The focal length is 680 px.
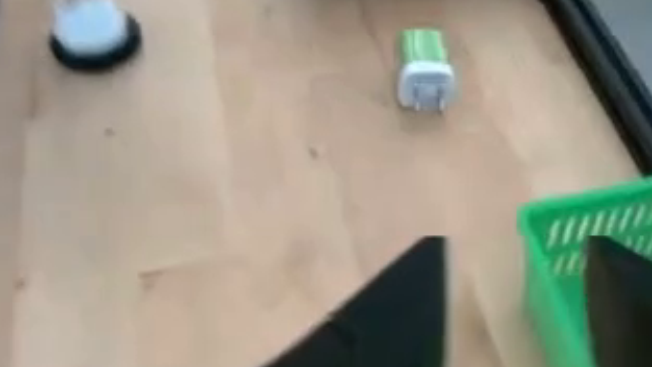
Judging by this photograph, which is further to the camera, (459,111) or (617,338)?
(459,111)

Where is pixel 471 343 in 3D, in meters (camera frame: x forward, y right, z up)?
(0.290, 0.064, -0.069)

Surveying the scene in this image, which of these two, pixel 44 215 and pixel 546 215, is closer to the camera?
pixel 546 215

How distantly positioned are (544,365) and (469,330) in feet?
0.12

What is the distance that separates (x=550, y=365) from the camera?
27.7 cm

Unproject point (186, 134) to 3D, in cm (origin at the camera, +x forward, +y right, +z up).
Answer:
(35.9, -6.8, 2.5)

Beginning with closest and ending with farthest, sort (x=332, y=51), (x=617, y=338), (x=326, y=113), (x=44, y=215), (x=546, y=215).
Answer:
1. (x=617, y=338)
2. (x=546, y=215)
3. (x=44, y=215)
4. (x=326, y=113)
5. (x=332, y=51)

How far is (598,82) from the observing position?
14.66 inches

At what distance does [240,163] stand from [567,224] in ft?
0.54

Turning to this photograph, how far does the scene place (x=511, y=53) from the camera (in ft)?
1.29

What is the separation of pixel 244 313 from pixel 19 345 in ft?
0.28

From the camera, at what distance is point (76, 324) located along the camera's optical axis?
0.30 meters

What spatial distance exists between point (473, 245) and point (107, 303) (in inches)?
6.38

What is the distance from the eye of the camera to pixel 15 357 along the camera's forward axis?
11.57 inches

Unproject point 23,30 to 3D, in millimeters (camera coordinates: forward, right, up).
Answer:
(403, -164, 86)

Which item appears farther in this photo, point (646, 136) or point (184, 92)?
point (184, 92)

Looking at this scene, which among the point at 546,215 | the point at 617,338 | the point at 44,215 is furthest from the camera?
the point at 44,215

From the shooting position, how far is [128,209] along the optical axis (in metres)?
0.33

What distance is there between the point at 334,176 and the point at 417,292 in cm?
26.0

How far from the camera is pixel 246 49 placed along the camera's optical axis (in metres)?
0.40

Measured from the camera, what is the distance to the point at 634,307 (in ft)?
0.26

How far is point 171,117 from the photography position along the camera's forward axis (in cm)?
36.6

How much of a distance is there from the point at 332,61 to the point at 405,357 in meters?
0.33
